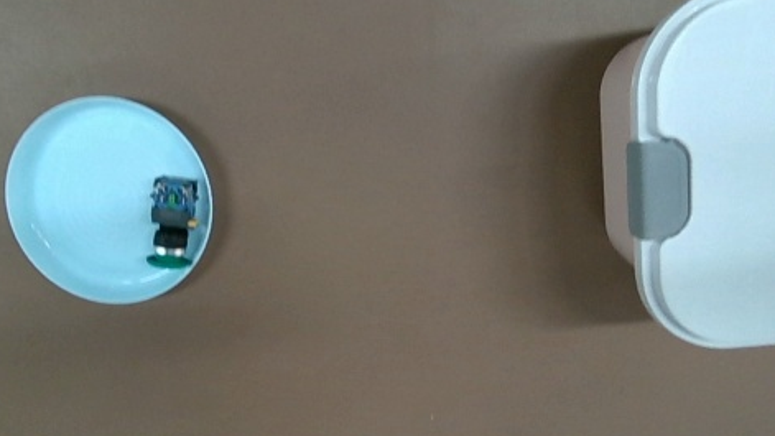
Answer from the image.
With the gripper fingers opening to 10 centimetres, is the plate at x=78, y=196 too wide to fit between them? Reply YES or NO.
YES
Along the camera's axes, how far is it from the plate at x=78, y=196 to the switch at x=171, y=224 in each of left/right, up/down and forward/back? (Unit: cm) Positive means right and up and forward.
(9.4, -2.6, -3.3)
